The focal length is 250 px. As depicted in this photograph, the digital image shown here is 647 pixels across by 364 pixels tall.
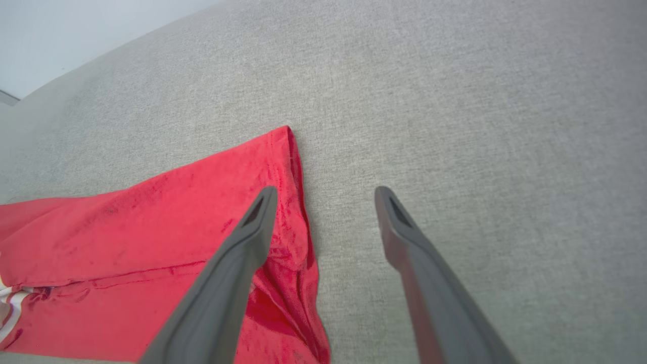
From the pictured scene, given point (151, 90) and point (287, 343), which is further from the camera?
point (151, 90)

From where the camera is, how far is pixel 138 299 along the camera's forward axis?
195 mm

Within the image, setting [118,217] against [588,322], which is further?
[118,217]

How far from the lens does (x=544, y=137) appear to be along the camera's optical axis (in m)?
0.157

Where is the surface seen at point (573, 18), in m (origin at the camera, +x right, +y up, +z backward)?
(0.198, 0.127, -0.182)

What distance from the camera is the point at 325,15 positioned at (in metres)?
0.256

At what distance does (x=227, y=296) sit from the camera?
6.4cm

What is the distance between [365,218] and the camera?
0.554 feet

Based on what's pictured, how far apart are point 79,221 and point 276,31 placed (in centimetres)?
26.6

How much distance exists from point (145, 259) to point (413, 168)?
0.704ft

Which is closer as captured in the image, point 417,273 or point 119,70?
point 417,273

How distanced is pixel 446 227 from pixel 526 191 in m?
0.054

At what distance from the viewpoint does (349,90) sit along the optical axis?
20.6 centimetres

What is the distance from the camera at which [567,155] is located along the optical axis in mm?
150

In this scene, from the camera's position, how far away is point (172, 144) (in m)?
0.241

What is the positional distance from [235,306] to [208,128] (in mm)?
206

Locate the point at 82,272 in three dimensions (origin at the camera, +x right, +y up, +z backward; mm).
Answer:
(-207, -80, -203)

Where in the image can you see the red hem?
[202,227]
